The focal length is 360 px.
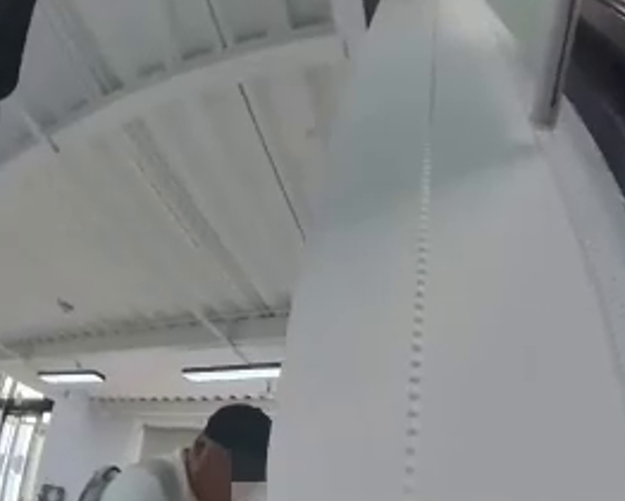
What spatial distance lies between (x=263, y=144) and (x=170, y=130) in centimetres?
47.7

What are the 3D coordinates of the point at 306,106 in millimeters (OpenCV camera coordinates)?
(-40, -654, 1714)

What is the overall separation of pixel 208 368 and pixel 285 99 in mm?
2555

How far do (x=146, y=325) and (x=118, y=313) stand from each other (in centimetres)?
29.3

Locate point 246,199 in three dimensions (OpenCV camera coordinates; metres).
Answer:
(-0.373, -0.296, 2.187)

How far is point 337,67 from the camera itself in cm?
156.2

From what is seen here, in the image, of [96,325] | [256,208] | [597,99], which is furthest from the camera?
[96,325]

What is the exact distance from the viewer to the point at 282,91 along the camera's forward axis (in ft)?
5.519

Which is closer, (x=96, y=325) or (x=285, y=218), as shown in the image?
(x=285, y=218)

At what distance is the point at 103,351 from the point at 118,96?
2.799m

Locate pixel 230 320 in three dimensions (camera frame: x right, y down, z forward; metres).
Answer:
(-0.734, 0.589, 3.202)

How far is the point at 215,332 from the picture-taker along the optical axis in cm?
303.4

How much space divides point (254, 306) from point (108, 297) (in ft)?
4.387

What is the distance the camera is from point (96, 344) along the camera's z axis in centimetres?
361.6

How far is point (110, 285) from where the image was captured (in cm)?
302.6

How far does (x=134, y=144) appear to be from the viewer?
198.5 centimetres

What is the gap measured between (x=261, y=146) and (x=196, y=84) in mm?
479

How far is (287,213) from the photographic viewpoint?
2.224 meters

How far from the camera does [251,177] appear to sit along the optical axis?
2065 mm

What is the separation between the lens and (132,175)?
2.150m

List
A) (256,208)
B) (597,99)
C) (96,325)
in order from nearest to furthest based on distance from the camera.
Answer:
(597,99), (256,208), (96,325)

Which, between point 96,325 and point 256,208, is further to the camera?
point 96,325
